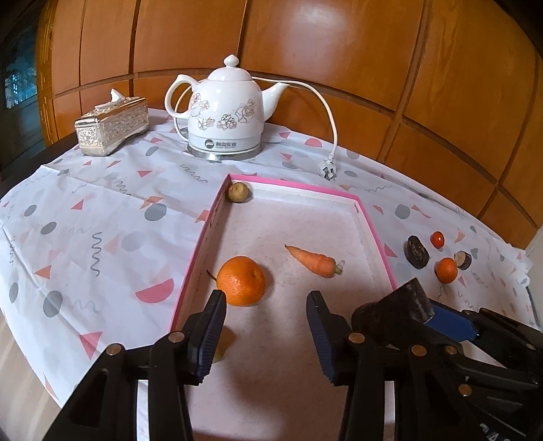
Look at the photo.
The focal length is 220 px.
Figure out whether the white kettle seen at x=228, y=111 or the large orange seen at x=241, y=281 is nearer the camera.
large orange
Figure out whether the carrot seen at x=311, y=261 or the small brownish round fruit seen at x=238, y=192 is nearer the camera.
carrot
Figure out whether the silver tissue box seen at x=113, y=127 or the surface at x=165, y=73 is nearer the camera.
silver tissue box seen at x=113, y=127
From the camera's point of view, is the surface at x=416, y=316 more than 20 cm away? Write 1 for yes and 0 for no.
0
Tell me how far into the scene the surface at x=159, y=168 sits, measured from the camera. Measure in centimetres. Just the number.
32.9
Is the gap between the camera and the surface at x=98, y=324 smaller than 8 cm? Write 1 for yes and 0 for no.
0
